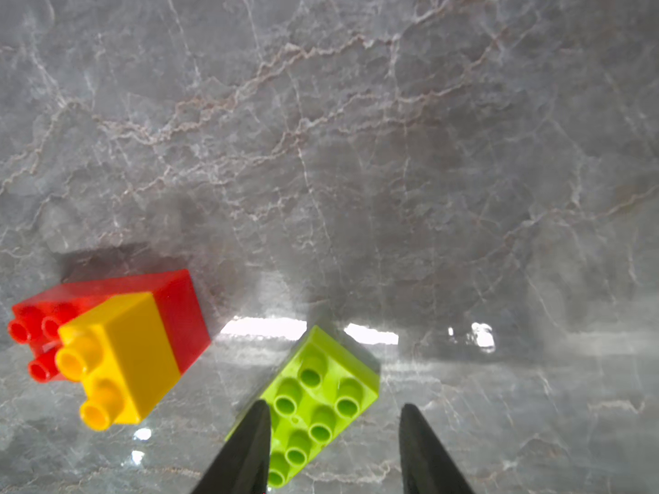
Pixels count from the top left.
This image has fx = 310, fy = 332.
far object the spot at pixel (160,346) vs the spot at pixel (155,272):
the spot at pixel (155,272)
distance camera to the spot at pixel (546,438):
11.2 centimetres
nearer of the spot at pixel (386,104) and the spot at pixel (283,436):
the spot at pixel (386,104)
depth of the spot at pixel (428,108):
8.8 centimetres
the spot at pixel (355,385) distance to camera:
10.8 centimetres
real distance the spot at pixel (160,346) to the spot at pixel (546,438):
13.9 centimetres
distance between the spot at pixel (355,385) and the spot at pixel (155,272):
8.7 centimetres
est. distance the spot at pixel (428,108) to the spot at pixel (283,436):
11.8 centimetres
